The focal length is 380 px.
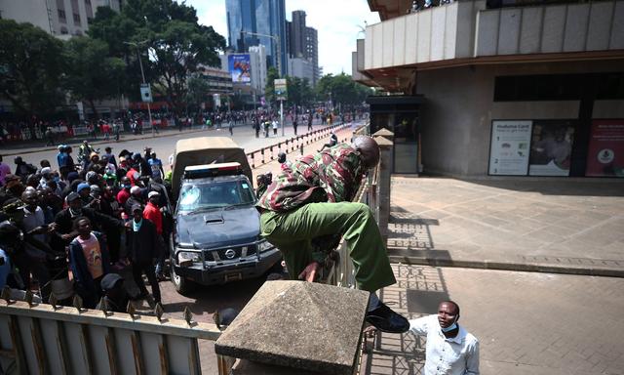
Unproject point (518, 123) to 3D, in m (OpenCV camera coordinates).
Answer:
(7.67, -2.38, 14.25)

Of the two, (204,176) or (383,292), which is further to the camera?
(204,176)

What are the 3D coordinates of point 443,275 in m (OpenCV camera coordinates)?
(2.52, 1.70, 7.36)

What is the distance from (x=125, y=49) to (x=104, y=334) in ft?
174

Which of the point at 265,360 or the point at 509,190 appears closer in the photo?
the point at 265,360

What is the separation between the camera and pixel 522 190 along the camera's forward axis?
1341 cm

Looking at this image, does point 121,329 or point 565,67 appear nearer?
point 121,329

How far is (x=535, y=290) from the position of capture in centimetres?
663

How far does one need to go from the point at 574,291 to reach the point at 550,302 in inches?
29.5

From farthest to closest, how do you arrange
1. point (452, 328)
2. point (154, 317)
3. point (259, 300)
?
point (452, 328)
point (154, 317)
point (259, 300)

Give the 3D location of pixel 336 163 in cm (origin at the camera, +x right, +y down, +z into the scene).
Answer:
(16, -16, 253)

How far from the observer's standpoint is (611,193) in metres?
12.7

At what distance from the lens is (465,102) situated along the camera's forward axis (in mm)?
14906

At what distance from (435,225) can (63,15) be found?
61.7m

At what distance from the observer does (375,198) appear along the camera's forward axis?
7.04m

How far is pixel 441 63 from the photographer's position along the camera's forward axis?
14.6m

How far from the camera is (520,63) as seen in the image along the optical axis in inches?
543

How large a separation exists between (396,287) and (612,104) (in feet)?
39.6

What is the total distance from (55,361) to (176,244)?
12.6 feet

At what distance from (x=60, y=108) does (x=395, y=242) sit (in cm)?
4920

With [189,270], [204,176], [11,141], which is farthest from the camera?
[11,141]

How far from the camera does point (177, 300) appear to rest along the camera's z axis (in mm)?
6410

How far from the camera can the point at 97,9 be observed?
4856cm
